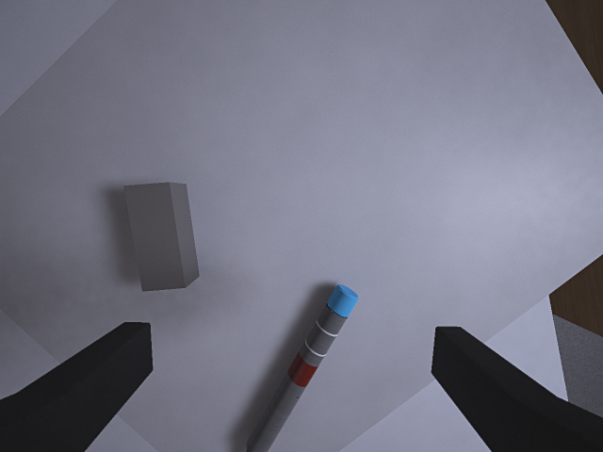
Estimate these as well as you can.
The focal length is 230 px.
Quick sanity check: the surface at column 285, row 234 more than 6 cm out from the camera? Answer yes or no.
yes

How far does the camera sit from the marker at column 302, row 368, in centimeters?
13.8 cm

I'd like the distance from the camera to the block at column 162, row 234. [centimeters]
12.2 cm

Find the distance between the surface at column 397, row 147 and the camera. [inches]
5.4 in

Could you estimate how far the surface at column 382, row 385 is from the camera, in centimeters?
15.7 cm

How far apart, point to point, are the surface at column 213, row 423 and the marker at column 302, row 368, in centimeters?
8.0 cm

